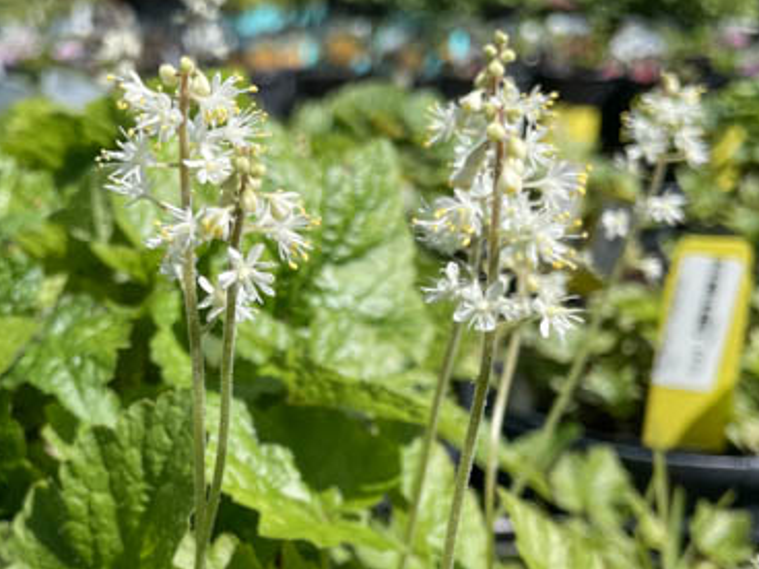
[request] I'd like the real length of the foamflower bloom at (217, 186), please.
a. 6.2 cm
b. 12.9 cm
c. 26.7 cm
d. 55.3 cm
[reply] a
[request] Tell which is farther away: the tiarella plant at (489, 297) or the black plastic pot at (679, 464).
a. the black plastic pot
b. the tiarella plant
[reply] a
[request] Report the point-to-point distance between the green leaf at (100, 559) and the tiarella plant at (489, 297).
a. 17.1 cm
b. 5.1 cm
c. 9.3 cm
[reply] a
